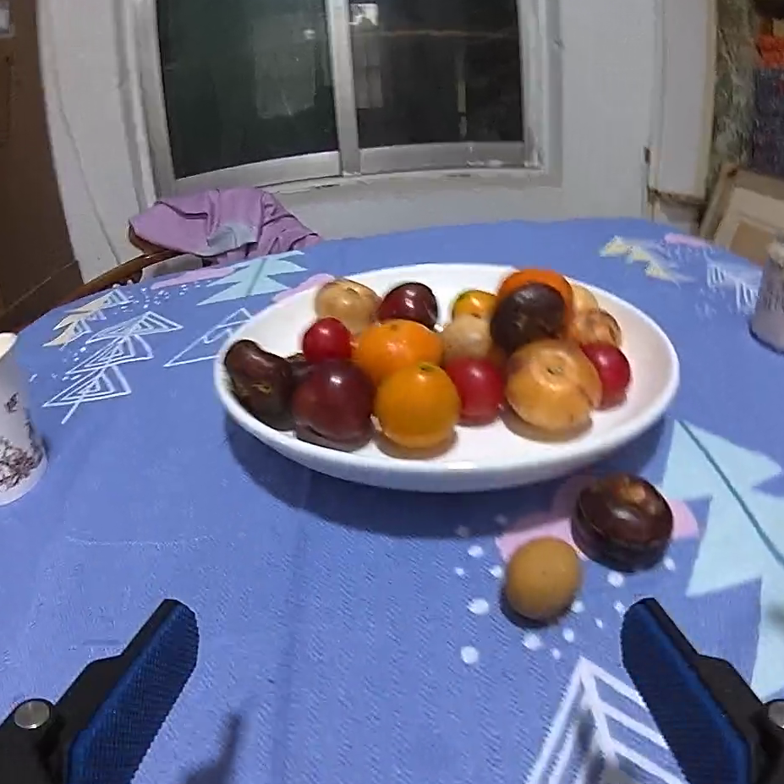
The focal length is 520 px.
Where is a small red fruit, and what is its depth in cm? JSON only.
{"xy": [479, 382], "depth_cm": 24.3}
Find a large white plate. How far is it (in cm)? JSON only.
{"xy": [649, 348], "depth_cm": 27.5}
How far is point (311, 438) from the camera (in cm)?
24.8
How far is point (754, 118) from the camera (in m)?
1.093
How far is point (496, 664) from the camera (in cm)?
16.1
